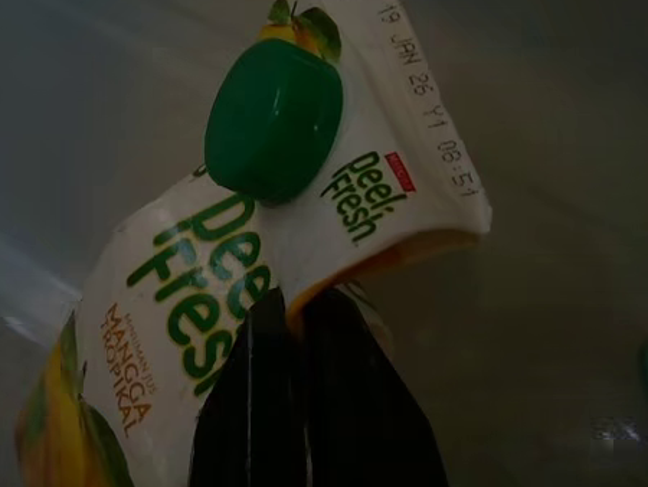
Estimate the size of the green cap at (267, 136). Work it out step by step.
Physical size ≈ 2.5 cm
Endpoints: (245, 193), (303, 49)
Size in the image = √((303 - 245)² + (193 - 49)²) = 155 px
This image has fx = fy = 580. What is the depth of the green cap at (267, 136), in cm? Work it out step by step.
Depth = focal length × physical size / size in the image = 580 × 2.5 / 155 = 9.4 cm
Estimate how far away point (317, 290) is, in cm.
8.7
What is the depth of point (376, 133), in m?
0.09
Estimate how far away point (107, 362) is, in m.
0.13
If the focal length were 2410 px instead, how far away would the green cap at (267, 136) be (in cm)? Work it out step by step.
Depth = focal length × physical size / size in the image = 2410 × 2.5 / 155 = 38.9 cm
